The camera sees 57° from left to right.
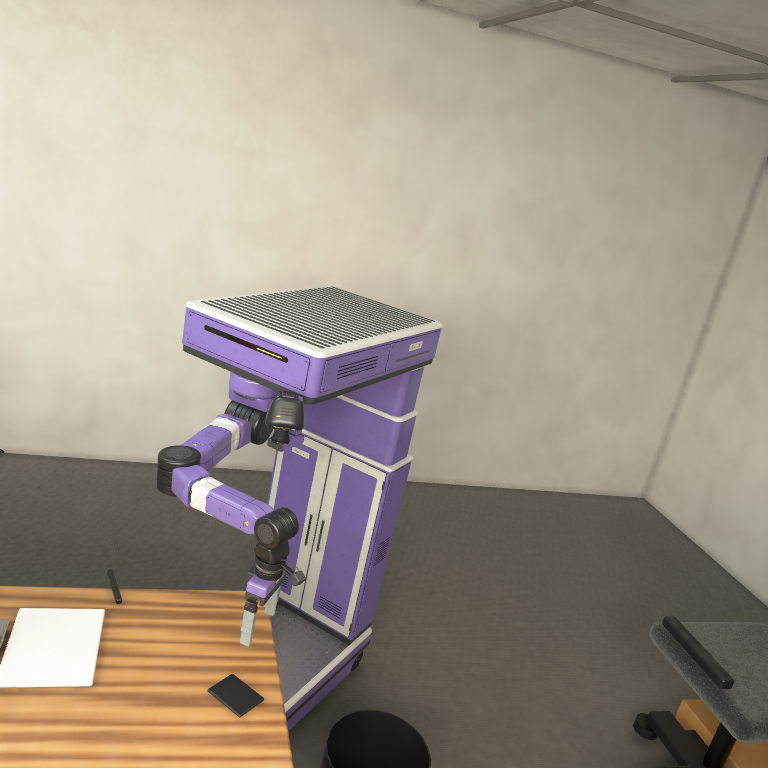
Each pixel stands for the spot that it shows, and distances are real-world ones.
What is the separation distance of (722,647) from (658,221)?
8.978 feet

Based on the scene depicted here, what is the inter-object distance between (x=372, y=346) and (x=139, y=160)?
2168 millimetres

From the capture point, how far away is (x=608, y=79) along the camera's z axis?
400.5 centimetres

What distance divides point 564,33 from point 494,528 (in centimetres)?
274.9

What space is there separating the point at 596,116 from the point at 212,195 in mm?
2203

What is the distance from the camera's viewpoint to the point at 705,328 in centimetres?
477.8

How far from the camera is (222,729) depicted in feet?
5.10

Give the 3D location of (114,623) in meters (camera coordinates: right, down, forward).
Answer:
(-0.677, 0.602, 1.791)

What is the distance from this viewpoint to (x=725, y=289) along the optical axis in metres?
4.64

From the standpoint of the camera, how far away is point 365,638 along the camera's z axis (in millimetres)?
2823

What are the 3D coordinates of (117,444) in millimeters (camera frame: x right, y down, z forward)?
(-1523, 346, 4073)

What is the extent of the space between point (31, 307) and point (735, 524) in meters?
4.22

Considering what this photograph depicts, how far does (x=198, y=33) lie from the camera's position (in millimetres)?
3432

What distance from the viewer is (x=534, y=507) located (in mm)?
4662

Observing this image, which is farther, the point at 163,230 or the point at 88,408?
the point at 88,408

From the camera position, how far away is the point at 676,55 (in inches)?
141.27

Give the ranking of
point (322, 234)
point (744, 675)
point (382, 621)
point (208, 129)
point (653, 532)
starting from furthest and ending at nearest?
point (653, 532), point (322, 234), point (208, 129), point (382, 621), point (744, 675)

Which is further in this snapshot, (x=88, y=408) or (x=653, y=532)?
(x=653, y=532)

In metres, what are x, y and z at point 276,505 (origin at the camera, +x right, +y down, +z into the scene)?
(-0.421, 0.475, 2.788)

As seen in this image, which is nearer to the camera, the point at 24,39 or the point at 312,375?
the point at 312,375

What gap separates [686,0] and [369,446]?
199.4 centimetres

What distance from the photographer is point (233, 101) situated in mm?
3577

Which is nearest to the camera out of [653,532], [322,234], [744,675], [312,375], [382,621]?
[312,375]
